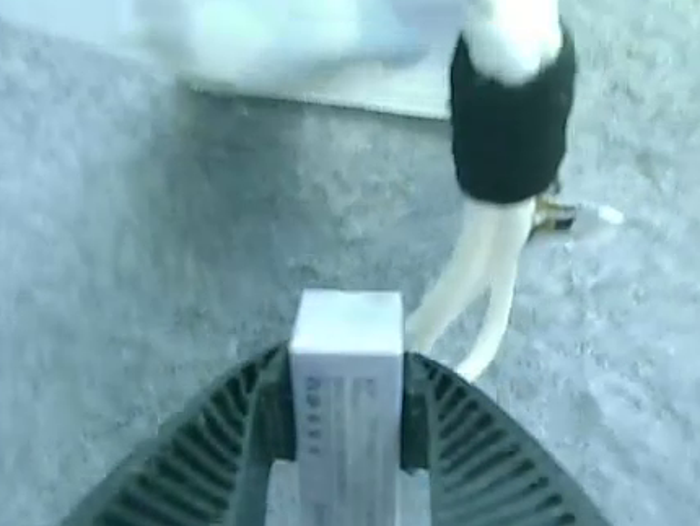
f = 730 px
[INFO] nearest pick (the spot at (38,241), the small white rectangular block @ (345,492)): The small white rectangular block @ (345,492)
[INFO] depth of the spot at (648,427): 221 mm
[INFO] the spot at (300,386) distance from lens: 122 mm
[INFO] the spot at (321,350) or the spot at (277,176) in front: The spot at (321,350)
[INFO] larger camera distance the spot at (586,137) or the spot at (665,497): The spot at (586,137)
